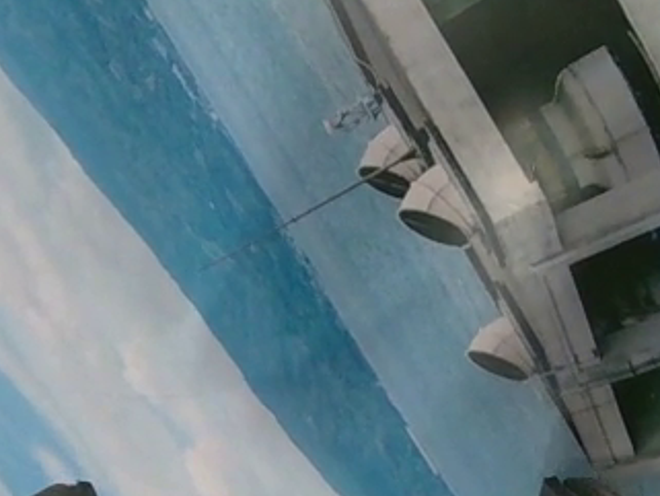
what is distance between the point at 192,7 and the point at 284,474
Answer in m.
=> 0.090 m.
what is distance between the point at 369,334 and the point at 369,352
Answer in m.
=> 0.004 m.
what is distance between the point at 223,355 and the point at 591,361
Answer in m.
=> 0.070 m.
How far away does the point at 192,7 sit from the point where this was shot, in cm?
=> 14.3 cm.
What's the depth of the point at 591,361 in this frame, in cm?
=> 13.7 cm.
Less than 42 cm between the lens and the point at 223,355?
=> Yes.
